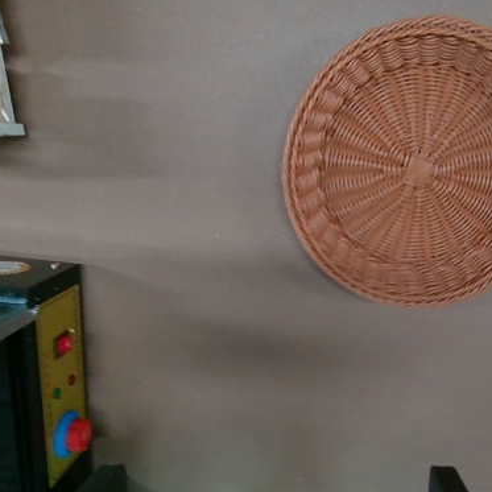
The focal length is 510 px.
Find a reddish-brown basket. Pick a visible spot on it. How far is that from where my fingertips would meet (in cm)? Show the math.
Where the fingertips would meet: pixel (282, 474), depth ≈ 16.3 cm
Reddish-brown basket: pixel (426, 152), depth ≈ 56.2 cm
Forward = object depth - fingertip depth = 56.2 - 16.3 = 39.9 cm
Right of the fingertips ≈ 12.9 cm
Down from the fingertips ≈ -22.6 cm
Total distance = sqrt(forward^2 + right^2 + down^2) = sqrt(39.9^2 + 12.9^2 + (-22.6)^2) = 47.6 cm
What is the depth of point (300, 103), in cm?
51.5
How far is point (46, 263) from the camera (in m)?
0.616
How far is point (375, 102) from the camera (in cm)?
54.9
